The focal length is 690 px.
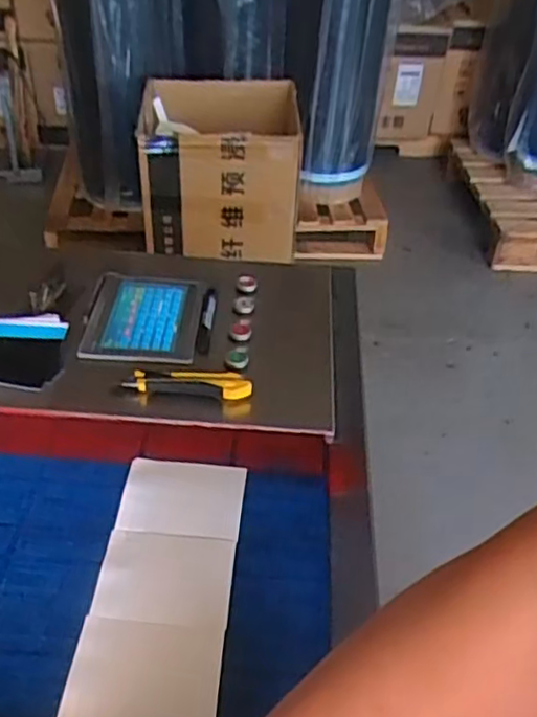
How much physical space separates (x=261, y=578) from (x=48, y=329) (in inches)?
18.33

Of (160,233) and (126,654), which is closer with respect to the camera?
(126,654)

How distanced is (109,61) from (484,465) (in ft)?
6.345

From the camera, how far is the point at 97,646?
1.778ft

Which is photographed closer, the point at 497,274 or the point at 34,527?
the point at 34,527

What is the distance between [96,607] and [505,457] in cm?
155.3

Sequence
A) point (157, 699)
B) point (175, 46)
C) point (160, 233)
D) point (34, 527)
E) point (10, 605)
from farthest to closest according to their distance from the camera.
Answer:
point (175, 46)
point (160, 233)
point (34, 527)
point (10, 605)
point (157, 699)

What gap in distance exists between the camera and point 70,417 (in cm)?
79.3

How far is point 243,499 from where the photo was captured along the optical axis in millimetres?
689

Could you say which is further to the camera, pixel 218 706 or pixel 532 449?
pixel 532 449

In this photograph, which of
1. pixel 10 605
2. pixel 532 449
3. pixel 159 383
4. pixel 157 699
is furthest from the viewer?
pixel 532 449

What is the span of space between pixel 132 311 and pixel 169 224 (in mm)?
1255

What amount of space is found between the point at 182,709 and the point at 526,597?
0.353 metres

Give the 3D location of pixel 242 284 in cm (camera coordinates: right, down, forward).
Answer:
(-4.0, -9.8, 103.3)

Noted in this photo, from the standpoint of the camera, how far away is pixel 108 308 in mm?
976

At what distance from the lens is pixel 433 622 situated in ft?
0.907

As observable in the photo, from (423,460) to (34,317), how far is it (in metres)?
1.238

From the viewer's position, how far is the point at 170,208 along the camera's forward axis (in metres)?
2.198

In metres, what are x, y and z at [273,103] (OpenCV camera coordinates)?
(0.009, -0.822, 2.546)

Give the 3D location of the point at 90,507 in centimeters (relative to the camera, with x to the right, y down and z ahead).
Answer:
(-18.0, 15.1, 67.7)

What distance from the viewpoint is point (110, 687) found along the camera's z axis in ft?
1.685

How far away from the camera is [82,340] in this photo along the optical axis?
89.6cm

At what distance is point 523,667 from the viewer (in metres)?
0.265
